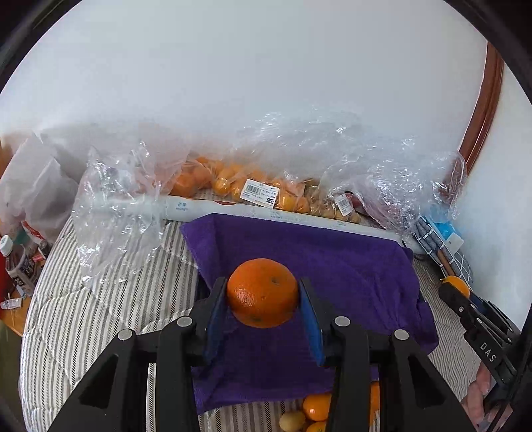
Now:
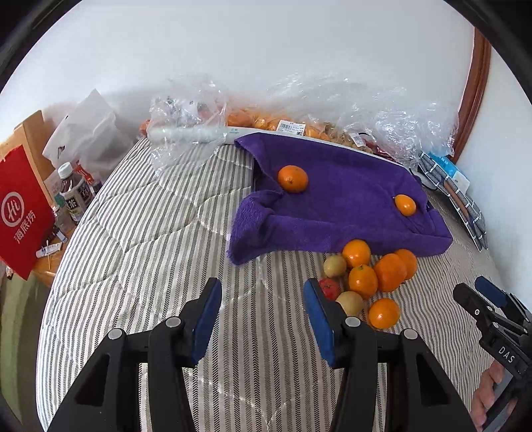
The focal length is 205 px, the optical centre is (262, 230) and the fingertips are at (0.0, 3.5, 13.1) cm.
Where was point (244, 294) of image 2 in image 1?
out of view
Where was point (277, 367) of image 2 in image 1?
out of view
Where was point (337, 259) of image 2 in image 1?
[296, 414]
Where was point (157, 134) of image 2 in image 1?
[83, 218]
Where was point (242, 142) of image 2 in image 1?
[187, 238]
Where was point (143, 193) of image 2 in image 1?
[77, 303]
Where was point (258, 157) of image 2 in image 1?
[204, 265]
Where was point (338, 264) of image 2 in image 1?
[297, 419]
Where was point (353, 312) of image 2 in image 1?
out of view
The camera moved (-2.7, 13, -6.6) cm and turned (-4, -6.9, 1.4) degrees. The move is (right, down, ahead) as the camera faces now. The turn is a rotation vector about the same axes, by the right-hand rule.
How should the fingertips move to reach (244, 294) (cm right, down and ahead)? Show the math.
In image 1: out of view, so can't triangulate
Estimated depth: about 17.9 cm
Right of the camera: about -1.7 cm
Down from the camera: about 5.8 cm
From the fingertips = (right, down, depth) - fingertips = (-1.7, 5.8, 17.9) - (0.0, 3.5, 13.1) = (-1.7, 2.3, 4.8) cm
Would closing now pinch that exact spot? no
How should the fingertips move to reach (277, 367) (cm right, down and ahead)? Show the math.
In image 1: out of view, so can't triangulate
Estimated depth: about 13.7 cm
Right of the camera: about 1.2 cm
Down from the camera: about 11.0 cm
From the fingertips = (right, down, depth) - fingertips = (1.2, 11.0, 13.7) - (0.0, 3.5, 13.1) = (1.2, 7.5, 0.6) cm
Would closing now pinch that exact spot? no
